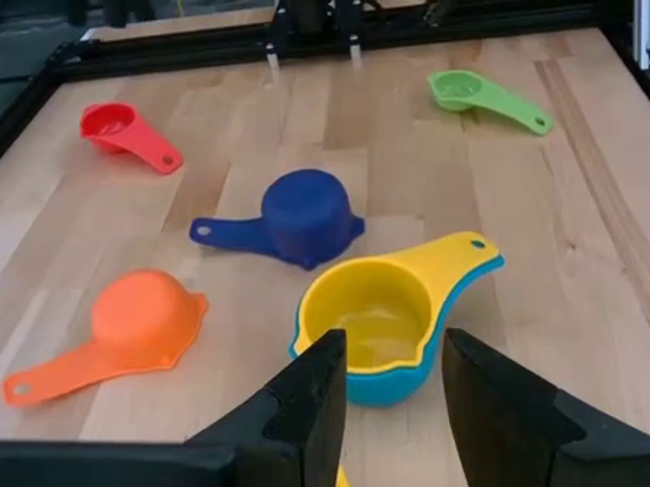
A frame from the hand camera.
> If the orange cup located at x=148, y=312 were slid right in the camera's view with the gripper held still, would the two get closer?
yes
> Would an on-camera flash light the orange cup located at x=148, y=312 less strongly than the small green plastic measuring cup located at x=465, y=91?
no
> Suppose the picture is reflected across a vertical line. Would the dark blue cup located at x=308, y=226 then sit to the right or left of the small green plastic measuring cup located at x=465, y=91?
right
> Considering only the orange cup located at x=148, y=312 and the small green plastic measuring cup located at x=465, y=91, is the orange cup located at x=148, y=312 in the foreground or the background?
the foreground
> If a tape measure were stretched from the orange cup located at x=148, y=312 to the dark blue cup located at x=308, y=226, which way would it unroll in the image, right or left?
right
